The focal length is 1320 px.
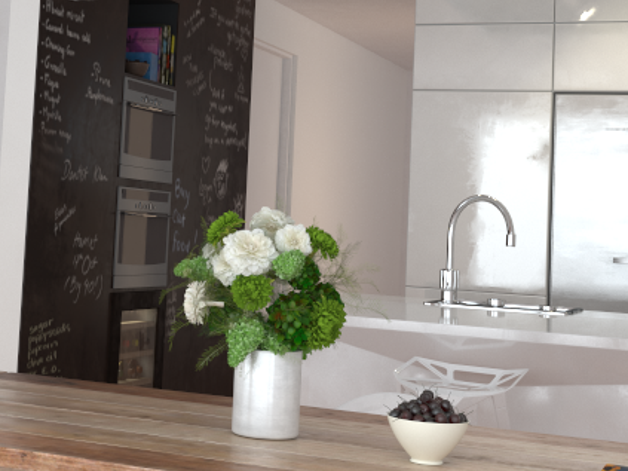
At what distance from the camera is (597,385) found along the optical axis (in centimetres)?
420

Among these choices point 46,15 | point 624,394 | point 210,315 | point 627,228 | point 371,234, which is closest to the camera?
point 210,315

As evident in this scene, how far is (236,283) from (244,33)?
16.3 feet

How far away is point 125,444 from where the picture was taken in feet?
7.86

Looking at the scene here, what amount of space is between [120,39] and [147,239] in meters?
0.99

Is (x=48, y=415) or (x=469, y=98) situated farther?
(x=469, y=98)

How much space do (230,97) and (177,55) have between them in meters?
0.77

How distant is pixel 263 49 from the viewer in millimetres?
7932

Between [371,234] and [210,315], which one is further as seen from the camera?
[371,234]

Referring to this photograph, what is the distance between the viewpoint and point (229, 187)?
23.8 feet

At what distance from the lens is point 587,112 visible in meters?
6.04

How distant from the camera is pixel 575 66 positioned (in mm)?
6050

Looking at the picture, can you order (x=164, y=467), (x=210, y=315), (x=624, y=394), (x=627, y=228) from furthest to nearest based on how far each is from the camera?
(x=627, y=228) → (x=624, y=394) → (x=210, y=315) → (x=164, y=467)

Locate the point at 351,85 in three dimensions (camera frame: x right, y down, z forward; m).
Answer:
(0.26, -1.07, 9.46)

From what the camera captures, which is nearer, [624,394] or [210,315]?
[210,315]

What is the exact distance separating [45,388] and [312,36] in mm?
5767

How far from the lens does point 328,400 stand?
4409 millimetres

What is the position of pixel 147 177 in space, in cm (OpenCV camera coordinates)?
(-79, -27, 622)

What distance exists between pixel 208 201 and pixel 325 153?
6.91 feet

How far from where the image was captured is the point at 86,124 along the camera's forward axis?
561cm

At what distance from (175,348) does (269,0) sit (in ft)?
7.49

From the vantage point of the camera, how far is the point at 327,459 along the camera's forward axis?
2407mm

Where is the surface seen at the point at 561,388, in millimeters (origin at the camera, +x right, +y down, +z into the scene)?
(749, 461, 4246)
